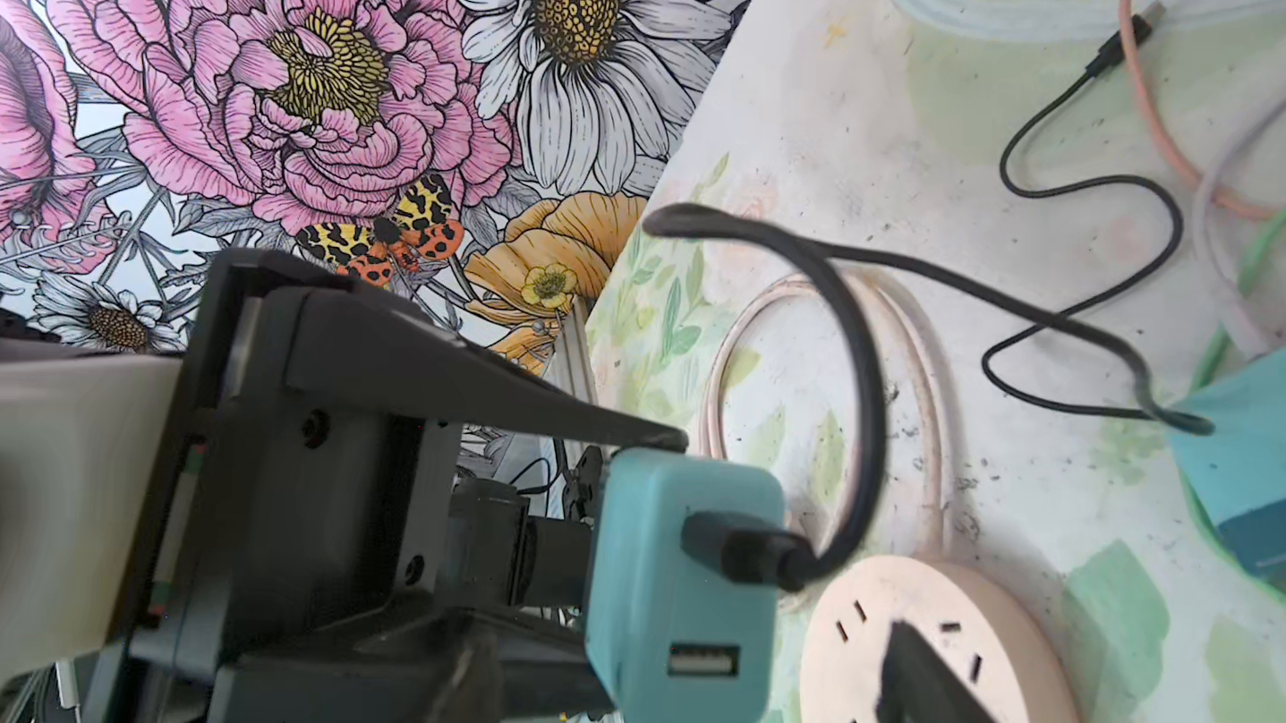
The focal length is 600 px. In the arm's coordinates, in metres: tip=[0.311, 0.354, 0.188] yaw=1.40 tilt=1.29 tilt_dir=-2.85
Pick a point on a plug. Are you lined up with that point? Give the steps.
Plug: at (684, 601)
Going straight down, the gripper lands at: (681, 658)
Gap right in the picture ≈ 0.003 m
Gap up in the picture ≈ 0.007 m
Picture right, in the arm's axes = (cos(yaw), sin(yaw)) = (cos(1.40), sin(1.40)) = (0.170, 0.985)
Picture up, in the arm's axes = (-sin(yaw), cos(yaw)) = (-0.985, 0.170)
Move = gap right × picture right + gap up × picture up = 0.003 × (0.170, 0.985) + 0.007 × (-0.985, 0.170) = (-0.006, 0.004) m
Goal = tip + move = (0.311, 0.354) + (-0.006, 0.004) = (0.305, 0.358) m
Distance to move = √((-0.006)² + 0.004²) = 0.007 m
Lined up (within 0.02 m)? 0.007 < 0.02, so yes
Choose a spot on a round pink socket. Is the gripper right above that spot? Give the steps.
Round pink socket: at (1008, 639)
Going straight down, the gripper lands at: (681, 658)
Gap right in the picture ≈ -0.036 m, ignoring height (the point only appears right of the landing spot because of the viewpoint)
Gap up in the picture ≈ 0.012 m
Picture right, in the arm's axes = (cos(yaw), sin(yaw)) = (cos(1.40), sin(1.40)) = (0.170, 0.985)
Picture up, in the arm's axes = (-sin(yaw), cos(yaw)) = (-0.985, 0.170)
Move = gap right × picture right + gap up × picture up = -0.036 × (0.170, 0.985) + 0.012 × (-0.985, 0.170) = (-0.018, -0.033) m
Goal = tip + move = (0.311, 0.354) + (-0.018, -0.033) = (0.293, 0.321) m
Distance to move = √((-0.018)² + (-0.033)²) = 0.038 m
Lined up (within 0.02 m)? 0.038 ≥ 0.02, so no
